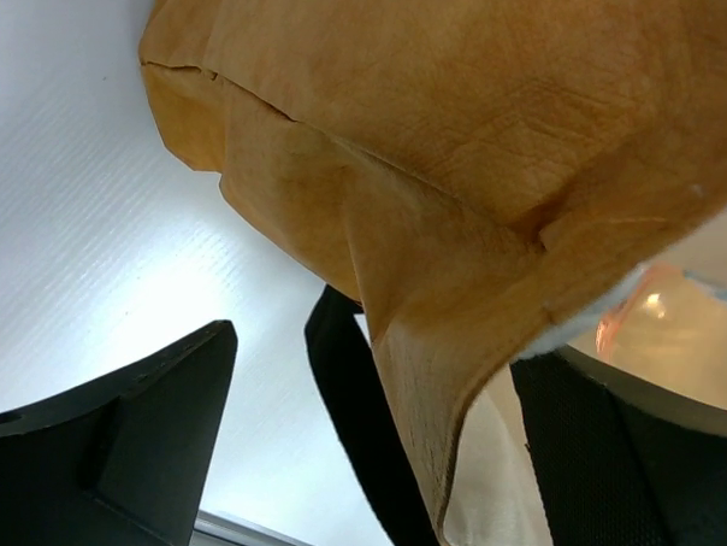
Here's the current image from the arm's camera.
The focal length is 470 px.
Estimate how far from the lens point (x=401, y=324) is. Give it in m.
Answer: 0.124 m
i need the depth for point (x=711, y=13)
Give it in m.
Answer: 0.065 m
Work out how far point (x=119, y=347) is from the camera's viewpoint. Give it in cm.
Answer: 30.8 cm
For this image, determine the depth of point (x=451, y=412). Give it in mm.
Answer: 93 mm
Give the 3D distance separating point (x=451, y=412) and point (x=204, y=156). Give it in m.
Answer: 0.215 m
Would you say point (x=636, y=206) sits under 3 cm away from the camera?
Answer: No
